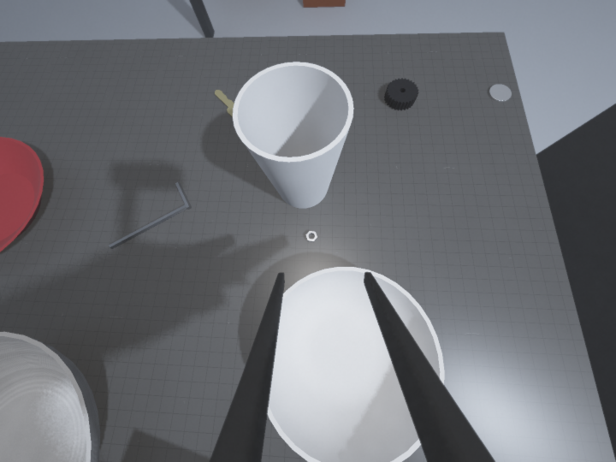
Which is closest to the camera between the gear @ (400, 94) and the cup @ (295, 127)?
The cup.

Is the nut @ (311, 233) nearer than 9 centimetres to the camera or not? Return a boolean.
False

I'd like the distance from the camera to the coin @ (500, 92).
25.8 centimetres.

ok so the hex key @ (157, 221) and the bowl @ (344, 370), which one is further away from the camera in this shot
The hex key.

